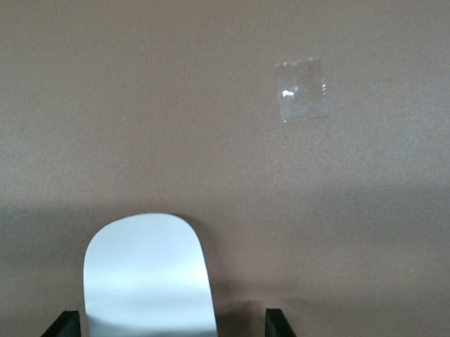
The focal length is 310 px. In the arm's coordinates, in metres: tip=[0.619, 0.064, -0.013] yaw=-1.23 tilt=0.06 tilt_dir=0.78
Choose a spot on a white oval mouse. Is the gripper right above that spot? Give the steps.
White oval mouse: at (151, 314)
Where the gripper would land: (174, 315)
Error right in the picture ~ -0.008 m
Error up in the picture ~ 0.009 m
Picture right, in the arm's axes = (cos(yaw), sin(yaw)) = (cos(-1.23), sin(-1.23)) = (0.334, -0.942)
Picture up, in the arm's axes = (-sin(yaw), cos(yaw)) = (0.942, 0.334)
Move = error right * picture right + error up * picture up = -0.008 * (0.334, -0.942) + 0.009 * (0.942, 0.334) = (0.006, 0.011) m
Goal = tip + move = (0.619, 0.064) + (0.006, 0.011) = (0.625, 0.075) m
Distance to move = sqrt(0.006**2 + 0.011**2) = 0.013 m
Lined up (within 0.02 m)? 0.013 < 0.02, so yes
